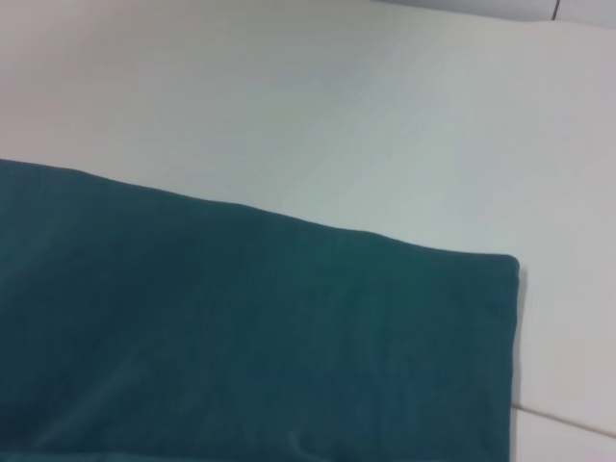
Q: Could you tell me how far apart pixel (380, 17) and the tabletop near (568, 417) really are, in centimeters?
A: About 57.3 centimeters.
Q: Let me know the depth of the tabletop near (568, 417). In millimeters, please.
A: About 323 millimeters.
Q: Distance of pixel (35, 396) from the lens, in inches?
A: About 13.1 inches.
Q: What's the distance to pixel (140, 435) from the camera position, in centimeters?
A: About 31.4 centimeters.
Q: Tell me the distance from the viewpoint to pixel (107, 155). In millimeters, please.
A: About 510 millimeters.
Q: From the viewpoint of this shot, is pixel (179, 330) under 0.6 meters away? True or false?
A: True.
